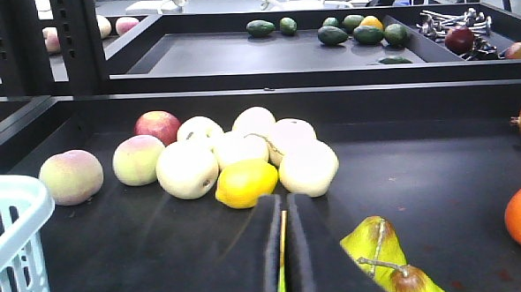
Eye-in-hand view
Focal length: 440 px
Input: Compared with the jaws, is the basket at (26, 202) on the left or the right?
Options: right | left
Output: left
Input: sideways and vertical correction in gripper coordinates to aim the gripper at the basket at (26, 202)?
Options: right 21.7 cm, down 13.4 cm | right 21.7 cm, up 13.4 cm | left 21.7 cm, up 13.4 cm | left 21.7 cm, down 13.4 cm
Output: left 21.7 cm, down 13.4 cm
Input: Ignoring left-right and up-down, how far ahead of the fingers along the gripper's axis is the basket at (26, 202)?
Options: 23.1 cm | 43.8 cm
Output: 23.1 cm
